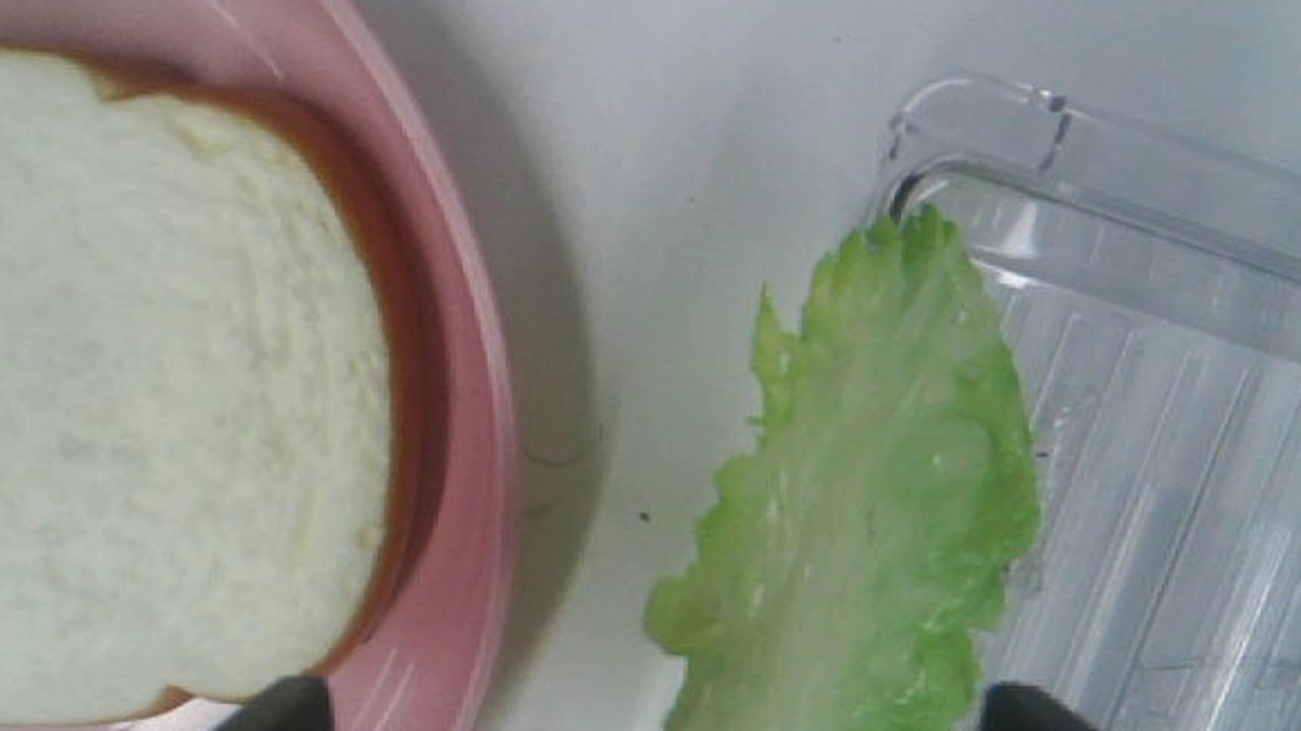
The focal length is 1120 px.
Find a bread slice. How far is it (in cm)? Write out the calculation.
Position in the image: (171, 286)
Edge pixels: (178, 82), (178, 687)
Size in the image = 687 − 82 = 605 px
True size ≈ 8.9 cm
Distance = focal length × true size / size in the image = 1120 × 8.9 / 605 = 16.5 cm
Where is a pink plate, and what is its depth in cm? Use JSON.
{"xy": [281, 30], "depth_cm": 16.8}
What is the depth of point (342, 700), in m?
0.189
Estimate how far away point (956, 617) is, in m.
0.196
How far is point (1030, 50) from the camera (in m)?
0.187
